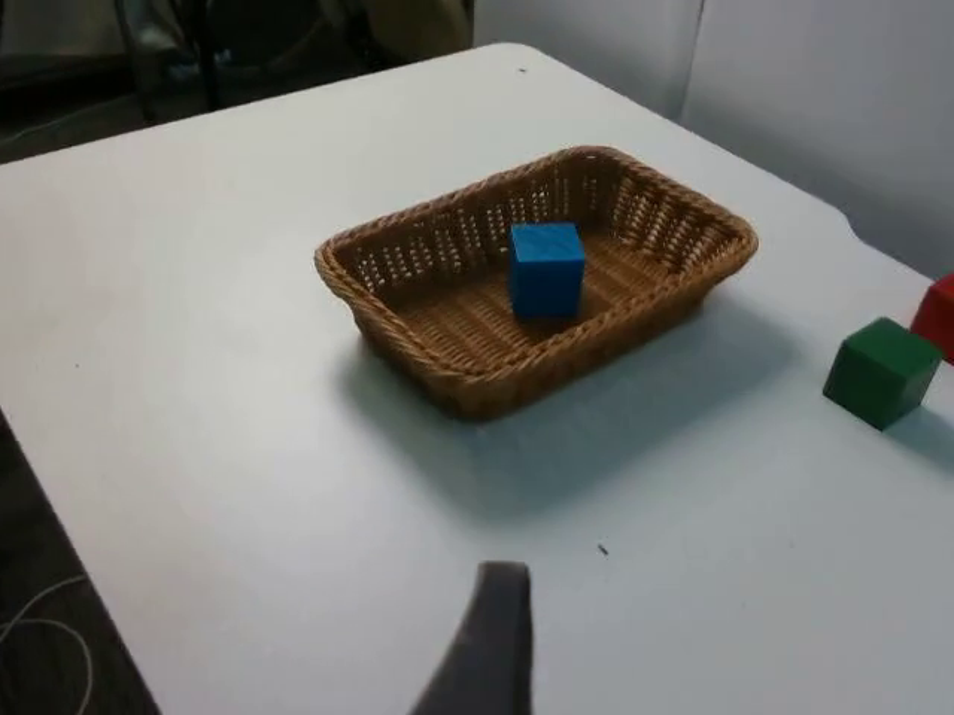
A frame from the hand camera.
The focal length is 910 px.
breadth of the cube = 54 millimetres
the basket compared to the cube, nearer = The basket
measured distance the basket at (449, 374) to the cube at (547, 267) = 148 millimetres
